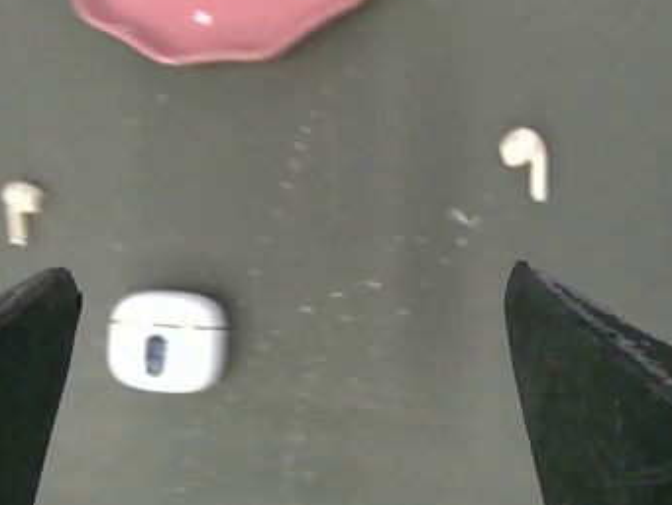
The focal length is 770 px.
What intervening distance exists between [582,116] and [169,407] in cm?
23.0

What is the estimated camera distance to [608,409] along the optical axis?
0.337 ft

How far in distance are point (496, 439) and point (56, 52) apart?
0.290m

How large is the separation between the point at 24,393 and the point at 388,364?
0.238 m

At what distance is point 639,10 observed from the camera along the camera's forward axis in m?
0.333

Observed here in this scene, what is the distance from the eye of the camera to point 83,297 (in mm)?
381

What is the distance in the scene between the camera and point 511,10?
0.345 m

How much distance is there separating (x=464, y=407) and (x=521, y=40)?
0.539 feet

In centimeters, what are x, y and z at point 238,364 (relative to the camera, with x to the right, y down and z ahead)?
(-4.5, 5.1, 36.2)

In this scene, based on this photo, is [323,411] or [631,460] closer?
[631,460]

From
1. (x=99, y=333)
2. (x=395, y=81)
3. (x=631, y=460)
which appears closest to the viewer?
(x=631, y=460)

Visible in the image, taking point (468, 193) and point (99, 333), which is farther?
point (99, 333)

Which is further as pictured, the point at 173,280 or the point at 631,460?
the point at 173,280

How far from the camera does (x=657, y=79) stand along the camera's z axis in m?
0.330

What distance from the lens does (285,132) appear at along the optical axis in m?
0.364

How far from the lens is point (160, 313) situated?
0.348 m

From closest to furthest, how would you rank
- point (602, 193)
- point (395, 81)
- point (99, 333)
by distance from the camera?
point (602, 193) < point (395, 81) < point (99, 333)

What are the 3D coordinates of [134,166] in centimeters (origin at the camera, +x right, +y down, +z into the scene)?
(-10.1, -4.3, 38.0)

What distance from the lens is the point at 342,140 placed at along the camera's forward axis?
0.358 metres

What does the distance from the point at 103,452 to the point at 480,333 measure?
187mm

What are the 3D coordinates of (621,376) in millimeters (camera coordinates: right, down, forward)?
(35, 15, 98)

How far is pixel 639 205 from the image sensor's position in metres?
0.329

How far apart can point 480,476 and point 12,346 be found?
0.258 m
